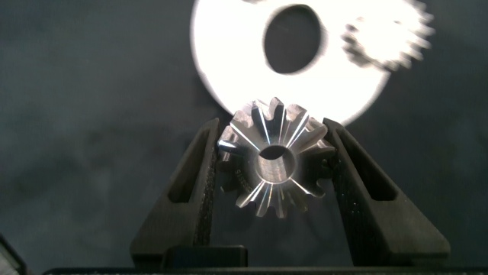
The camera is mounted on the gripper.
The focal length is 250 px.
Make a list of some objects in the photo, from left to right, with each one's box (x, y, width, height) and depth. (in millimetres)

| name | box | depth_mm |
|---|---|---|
| white round disc | [191, 0, 199, 125] | 171 |
| small metal gear | [218, 98, 118, 120] | 103 |
| small metal gear | [343, 0, 92, 70] | 146 |

